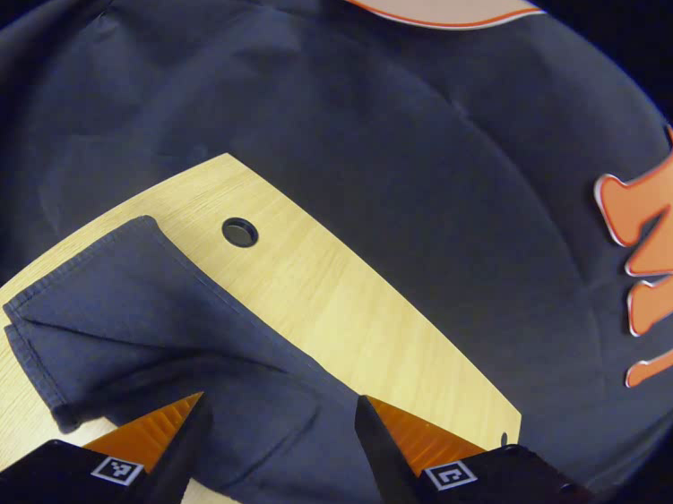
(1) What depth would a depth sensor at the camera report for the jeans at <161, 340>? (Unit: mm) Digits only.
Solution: 246
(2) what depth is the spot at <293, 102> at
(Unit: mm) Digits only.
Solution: 414
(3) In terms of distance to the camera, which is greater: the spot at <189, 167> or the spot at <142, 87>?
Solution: spot at <189, 167>
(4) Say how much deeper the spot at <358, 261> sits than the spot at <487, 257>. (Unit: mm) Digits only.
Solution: 136
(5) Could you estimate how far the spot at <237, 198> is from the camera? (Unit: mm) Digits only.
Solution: 479
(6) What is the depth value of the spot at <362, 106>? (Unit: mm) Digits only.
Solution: 379
